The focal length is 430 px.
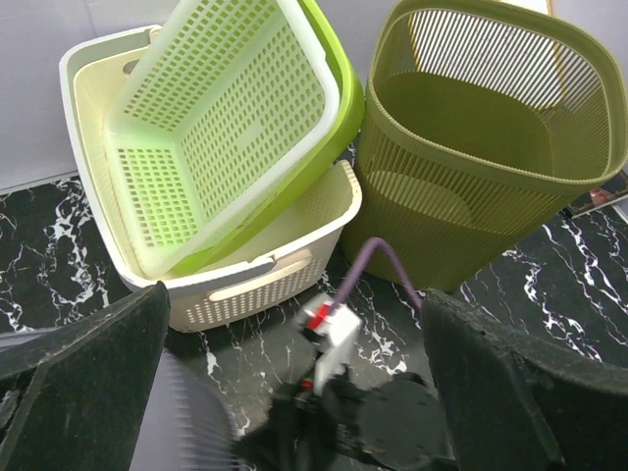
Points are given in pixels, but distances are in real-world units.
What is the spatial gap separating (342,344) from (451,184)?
17.4 cm

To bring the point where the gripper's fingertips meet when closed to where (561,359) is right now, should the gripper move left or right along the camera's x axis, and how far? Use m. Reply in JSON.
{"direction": "right", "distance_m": 0.057}

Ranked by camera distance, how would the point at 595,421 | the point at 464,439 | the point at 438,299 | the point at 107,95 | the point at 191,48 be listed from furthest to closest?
the point at 107,95
the point at 191,48
the point at 438,299
the point at 464,439
the point at 595,421

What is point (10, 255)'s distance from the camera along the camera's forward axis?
22.68 inches

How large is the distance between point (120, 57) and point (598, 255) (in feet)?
2.551

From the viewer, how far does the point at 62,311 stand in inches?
21.55

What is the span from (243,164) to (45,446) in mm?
515

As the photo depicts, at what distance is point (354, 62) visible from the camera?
2.511 ft

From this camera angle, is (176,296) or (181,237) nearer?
(176,296)

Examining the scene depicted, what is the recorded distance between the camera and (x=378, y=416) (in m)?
0.284

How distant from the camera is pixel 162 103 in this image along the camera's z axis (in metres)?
0.599

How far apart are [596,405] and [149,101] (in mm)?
634

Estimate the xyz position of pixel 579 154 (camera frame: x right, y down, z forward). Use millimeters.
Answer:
(283, -86, 460)

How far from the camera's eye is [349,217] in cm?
43.9

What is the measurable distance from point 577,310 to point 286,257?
483 millimetres

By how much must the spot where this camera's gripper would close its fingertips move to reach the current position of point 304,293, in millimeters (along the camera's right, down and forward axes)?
(-6, 63, 453)

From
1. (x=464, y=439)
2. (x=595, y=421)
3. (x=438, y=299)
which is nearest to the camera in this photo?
(x=595, y=421)

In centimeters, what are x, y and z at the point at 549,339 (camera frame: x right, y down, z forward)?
(33.6, 14.8, 61.3)

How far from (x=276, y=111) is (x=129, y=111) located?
0.233 metres

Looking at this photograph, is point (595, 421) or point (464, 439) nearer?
point (595, 421)

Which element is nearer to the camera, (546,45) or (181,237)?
(546,45)

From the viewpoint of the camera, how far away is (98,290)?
0.568 m

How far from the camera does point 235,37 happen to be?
20.88 inches

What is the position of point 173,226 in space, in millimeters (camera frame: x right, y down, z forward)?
(-199, -13, 592)

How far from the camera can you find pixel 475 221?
0.431 m

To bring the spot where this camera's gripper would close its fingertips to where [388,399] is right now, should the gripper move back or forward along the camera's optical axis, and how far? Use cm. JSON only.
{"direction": "forward", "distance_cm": 14.1}

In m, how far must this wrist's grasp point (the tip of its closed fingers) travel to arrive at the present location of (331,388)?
0.232
